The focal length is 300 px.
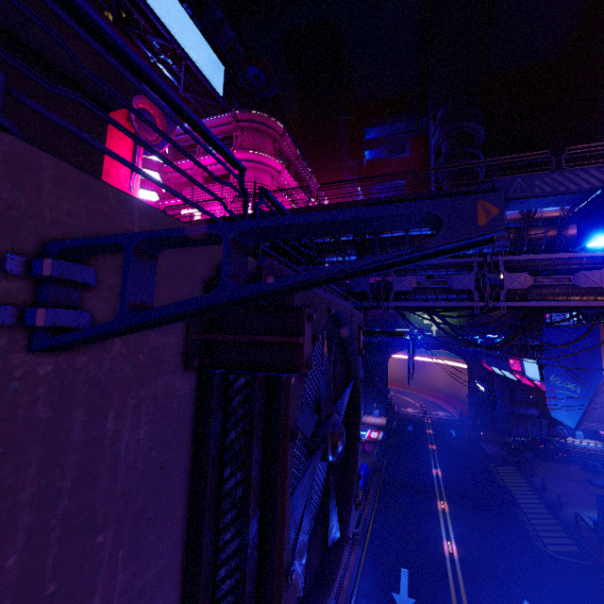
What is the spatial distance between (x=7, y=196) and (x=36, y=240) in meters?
0.24

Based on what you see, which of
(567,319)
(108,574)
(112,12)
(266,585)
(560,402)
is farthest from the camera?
(112,12)

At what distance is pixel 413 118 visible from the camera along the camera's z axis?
6212cm

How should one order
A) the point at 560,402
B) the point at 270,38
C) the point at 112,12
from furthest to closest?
the point at 270,38 > the point at 112,12 > the point at 560,402

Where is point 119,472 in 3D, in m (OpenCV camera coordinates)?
(-1.32, 1.23, 2.19)

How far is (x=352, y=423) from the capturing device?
6.22 meters

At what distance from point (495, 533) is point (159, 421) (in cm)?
2648

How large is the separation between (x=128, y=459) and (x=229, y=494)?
978mm

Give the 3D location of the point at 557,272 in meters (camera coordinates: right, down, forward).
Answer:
(37.67, -4.39, 44.56)

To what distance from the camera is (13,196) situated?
162 cm

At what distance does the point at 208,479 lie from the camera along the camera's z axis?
2.67 metres

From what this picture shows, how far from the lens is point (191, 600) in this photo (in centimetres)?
274

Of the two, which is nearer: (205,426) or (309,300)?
(205,426)

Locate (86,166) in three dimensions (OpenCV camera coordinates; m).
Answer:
(-4.97, -3.12, 6.96)

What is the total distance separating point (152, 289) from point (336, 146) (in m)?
69.2

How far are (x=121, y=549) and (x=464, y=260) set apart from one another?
16.2 m

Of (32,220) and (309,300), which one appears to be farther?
(309,300)

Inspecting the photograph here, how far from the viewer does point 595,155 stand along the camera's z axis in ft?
162

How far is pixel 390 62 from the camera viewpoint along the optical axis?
61.1 m

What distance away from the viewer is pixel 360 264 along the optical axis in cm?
109

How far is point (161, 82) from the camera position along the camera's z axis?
2.72m

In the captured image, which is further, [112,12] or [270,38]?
[270,38]

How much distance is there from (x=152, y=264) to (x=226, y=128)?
128 feet
